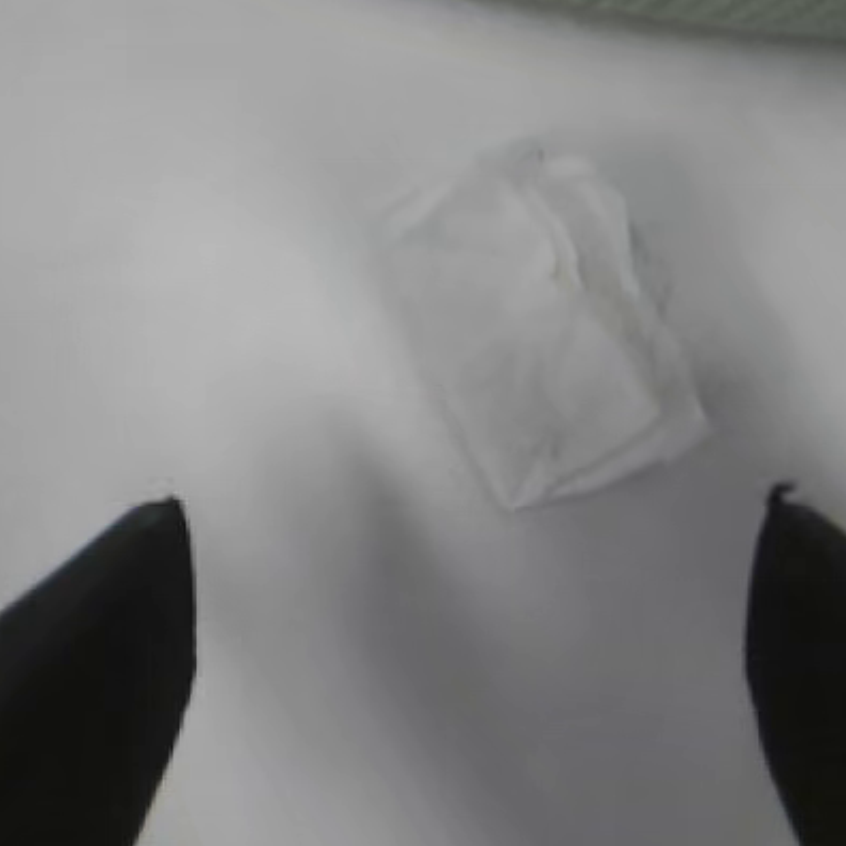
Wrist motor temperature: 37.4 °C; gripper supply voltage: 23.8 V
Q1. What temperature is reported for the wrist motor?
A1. The wrist motor temperature is 37.4 °C.

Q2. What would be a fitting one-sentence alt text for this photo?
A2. A crumpled, whitish, tissue-like item lies on a pale surface between two black gripper fingers.

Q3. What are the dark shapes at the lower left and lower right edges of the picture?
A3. Black gripper fingers

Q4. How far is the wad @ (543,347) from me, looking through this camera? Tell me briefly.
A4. 19.5 cm, roughly.

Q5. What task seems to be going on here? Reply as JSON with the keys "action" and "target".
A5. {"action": "pick up", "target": "crumpled white tissue-like item"}

